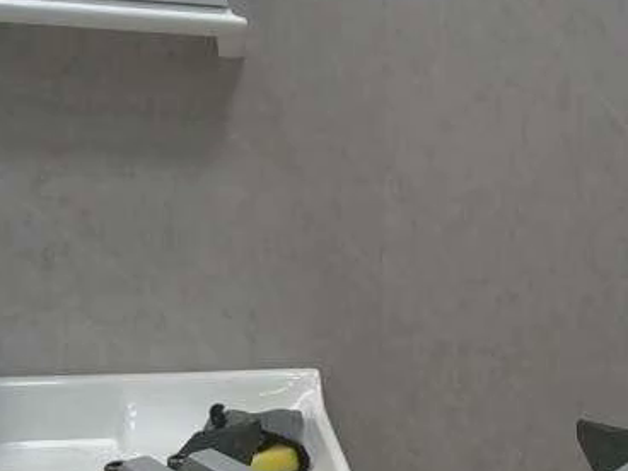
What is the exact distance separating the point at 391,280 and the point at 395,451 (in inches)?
8.45

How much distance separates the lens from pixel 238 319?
30.65 inches

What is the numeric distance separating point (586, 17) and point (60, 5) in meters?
0.59

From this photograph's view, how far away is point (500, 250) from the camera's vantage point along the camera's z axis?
810mm

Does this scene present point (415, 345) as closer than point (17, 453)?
No

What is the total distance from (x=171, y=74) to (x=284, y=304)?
28.5 cm

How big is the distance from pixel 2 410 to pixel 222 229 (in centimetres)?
30.0

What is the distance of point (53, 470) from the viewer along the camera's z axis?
66.7 centimetres

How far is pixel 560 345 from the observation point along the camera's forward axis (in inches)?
32.42

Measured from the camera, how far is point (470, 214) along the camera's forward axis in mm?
804

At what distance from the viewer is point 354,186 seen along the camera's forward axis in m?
0.79

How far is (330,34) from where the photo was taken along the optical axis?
2.553 feet

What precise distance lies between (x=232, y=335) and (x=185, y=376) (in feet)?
0.23

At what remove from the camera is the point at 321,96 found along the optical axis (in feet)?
2.56

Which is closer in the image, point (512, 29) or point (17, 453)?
point (17, 453)

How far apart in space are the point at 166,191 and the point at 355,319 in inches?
10.31

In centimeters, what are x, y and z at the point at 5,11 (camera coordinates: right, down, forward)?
(-27.4, -20.0, 63.9)

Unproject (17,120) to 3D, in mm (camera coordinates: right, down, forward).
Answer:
(-310, -120, 744)

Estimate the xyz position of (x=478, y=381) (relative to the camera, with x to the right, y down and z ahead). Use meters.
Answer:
(0.209, 0.185, 0.814)

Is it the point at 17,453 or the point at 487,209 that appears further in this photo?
the point at 487,209

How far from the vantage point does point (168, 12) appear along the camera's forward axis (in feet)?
2.14
